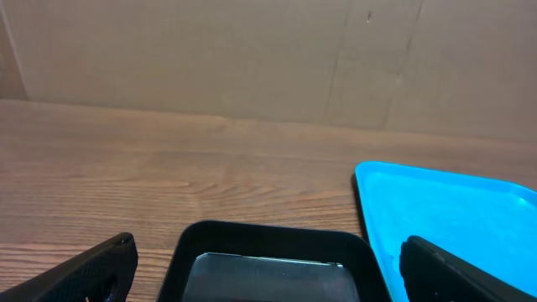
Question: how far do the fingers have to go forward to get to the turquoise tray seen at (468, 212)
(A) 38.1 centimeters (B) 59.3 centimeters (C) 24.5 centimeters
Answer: (C)

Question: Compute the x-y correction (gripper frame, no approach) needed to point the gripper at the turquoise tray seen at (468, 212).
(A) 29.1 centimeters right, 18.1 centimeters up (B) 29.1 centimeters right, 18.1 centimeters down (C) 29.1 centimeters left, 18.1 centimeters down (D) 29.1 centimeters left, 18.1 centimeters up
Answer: (B)

